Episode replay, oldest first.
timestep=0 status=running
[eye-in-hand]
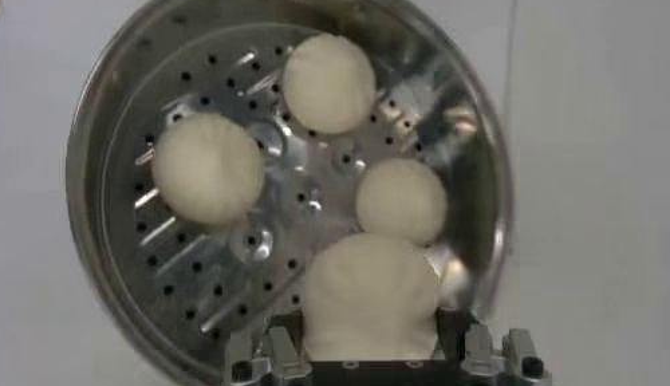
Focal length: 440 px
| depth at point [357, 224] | 36 centimeters |
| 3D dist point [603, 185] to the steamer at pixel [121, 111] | 62 centimeters |
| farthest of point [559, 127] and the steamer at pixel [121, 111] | point [559, 127] |
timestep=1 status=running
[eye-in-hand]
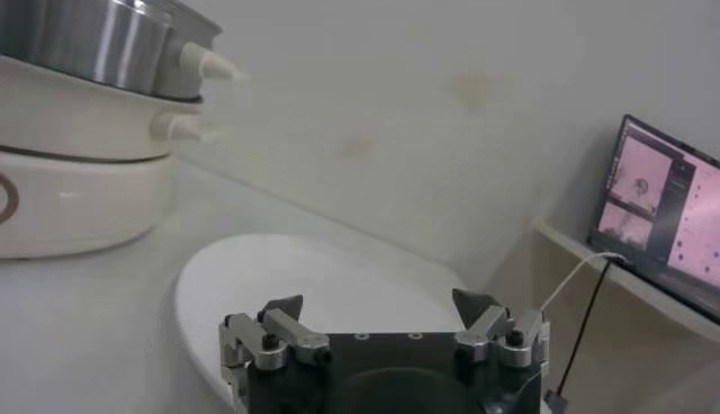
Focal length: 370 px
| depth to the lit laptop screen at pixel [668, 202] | 70 centimeters |
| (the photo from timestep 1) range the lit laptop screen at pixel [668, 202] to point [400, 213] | 51 centimeters |
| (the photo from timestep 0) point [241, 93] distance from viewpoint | 35 centimeters |
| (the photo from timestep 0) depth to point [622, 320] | 56 centimeters |
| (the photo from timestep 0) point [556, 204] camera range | 58 centimeters |
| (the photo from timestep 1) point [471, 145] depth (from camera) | 70 centimeters |
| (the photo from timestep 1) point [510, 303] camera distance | 80 centimeters |
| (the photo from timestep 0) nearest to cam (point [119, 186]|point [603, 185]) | point [119, 186] |
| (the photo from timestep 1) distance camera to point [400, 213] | 72 centimeters |
